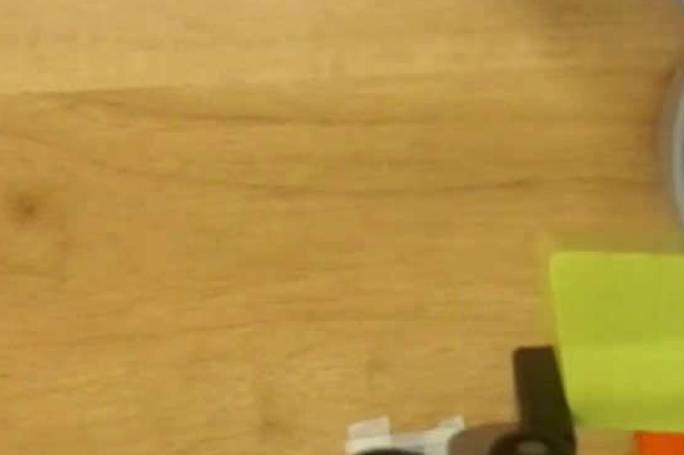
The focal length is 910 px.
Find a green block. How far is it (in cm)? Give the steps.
Position in the image: (648, 324)
Endpoints: (648, 251), (652, 430)
Apparent size = √((652 - 648)² + (430 - 251)²) = 179 px
True size ≈ 2.9 cm
Distance from the camera = focal length · true size / apparent size = 910 · 2.9 / 179 = 14.7 cm
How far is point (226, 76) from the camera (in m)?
0.253
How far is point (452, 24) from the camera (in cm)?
24.8
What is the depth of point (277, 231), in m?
0.263
